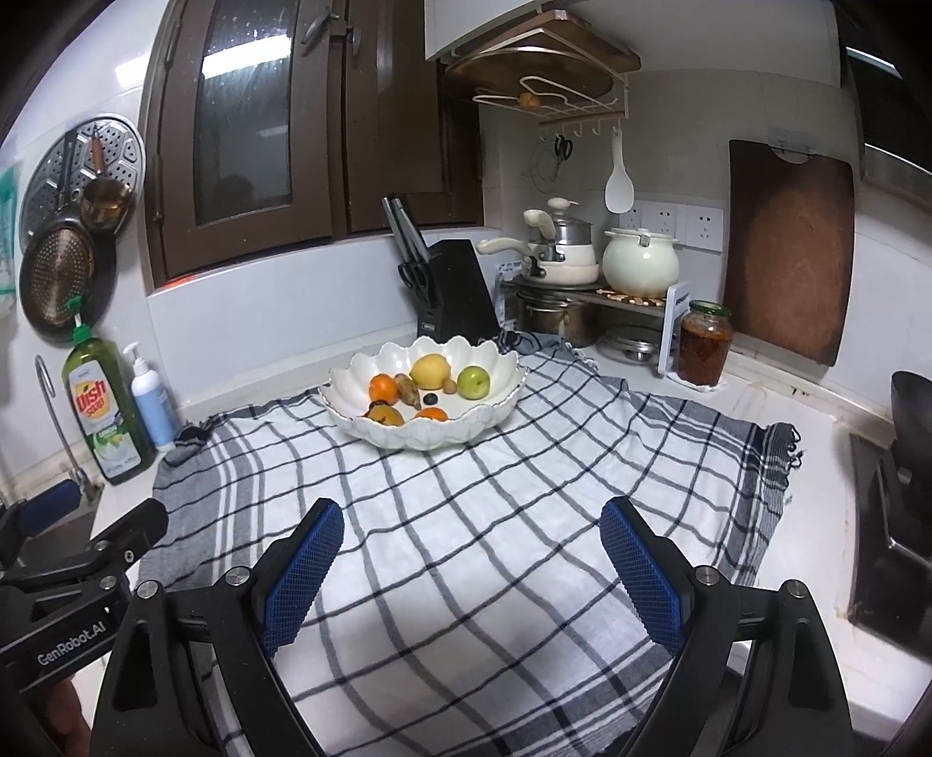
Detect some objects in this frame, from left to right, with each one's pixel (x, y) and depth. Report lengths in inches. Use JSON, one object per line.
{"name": "white scalloped bowl", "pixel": [346, 400], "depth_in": 19.9}
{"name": "orange fruit", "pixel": [382, 386], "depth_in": 20.2}
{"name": "yellow pear", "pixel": [430, 372], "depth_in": 21.7}
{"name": "black knife block", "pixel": [463, 306], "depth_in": 26.3}
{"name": "checkered cloth", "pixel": [472, 601], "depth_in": 10.0}
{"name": "green apple", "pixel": [473, 382], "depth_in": 20.5}
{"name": "white saucepan", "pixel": [554, 273], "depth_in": 27.1}
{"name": "cream ceramic pot", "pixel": [640, 262], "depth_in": 22.7}
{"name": "glass jar", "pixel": [706, 332], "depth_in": 20.4}

